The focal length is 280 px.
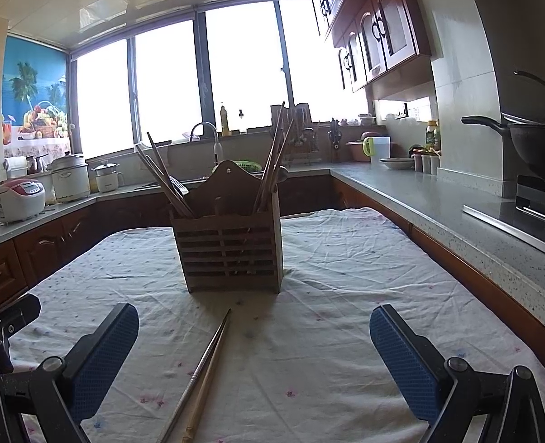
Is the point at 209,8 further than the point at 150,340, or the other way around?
the point at 209,8

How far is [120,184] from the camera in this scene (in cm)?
184.1

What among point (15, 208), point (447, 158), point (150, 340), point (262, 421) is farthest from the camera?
point (15, 208)

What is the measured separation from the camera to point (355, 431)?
160mm

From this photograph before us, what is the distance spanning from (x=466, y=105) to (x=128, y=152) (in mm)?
2340

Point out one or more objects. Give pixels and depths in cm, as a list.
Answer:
- bamboo chopstick (197, 407): 19.3 cm
- metal chopstick (192, 385): 22.0 cm
- slatted wooden utensil holder (230, 248): 38.0 cm

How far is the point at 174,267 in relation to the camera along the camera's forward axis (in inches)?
19.95

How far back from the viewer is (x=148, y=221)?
154.5 cm

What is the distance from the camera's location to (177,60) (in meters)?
1.97

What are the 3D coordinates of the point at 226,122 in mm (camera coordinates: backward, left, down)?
(-1917, 329, -722)

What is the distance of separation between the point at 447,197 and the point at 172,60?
228.6 centimetres

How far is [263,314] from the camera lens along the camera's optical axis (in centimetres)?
33.8

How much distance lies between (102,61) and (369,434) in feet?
9.62

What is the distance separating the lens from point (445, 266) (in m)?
0.41

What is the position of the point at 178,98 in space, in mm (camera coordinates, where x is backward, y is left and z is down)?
(-2064, 769, -1027)

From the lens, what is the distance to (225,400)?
0.671 ft

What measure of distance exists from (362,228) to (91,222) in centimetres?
155.7

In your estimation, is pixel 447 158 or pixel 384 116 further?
pixel 384 116
